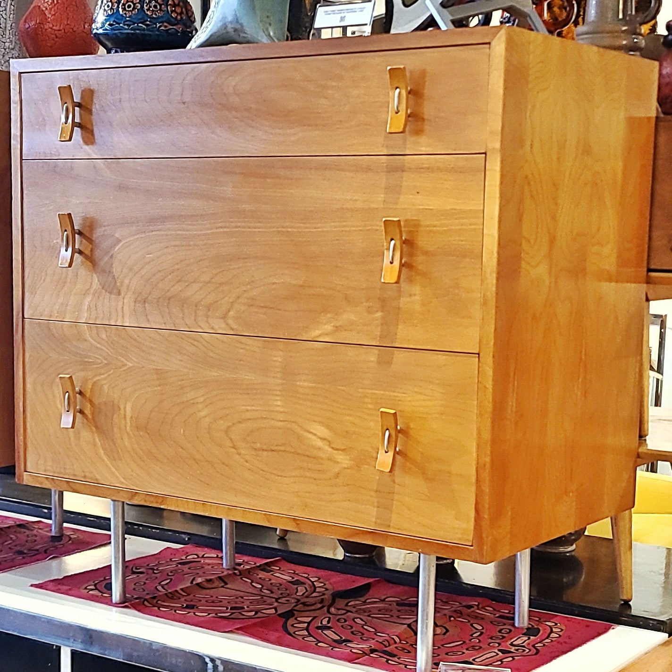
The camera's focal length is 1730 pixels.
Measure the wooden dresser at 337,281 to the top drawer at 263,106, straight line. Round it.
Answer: The wooden dresser at 337,281 and the top drawer at 263,106 are 0.3m apart.
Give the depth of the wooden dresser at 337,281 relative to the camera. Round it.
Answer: By my estimate, the wooden dresser at 337,281 is 2.6m from the camera.
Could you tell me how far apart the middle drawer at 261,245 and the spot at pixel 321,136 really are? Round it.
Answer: Straight-line distance, the middle drawer at 261,245 to the spot at pixel 321,136: 0.2m.
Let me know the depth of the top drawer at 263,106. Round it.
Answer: In this image, the depth of the top drawer at 263,106 is roughly 2.6m.
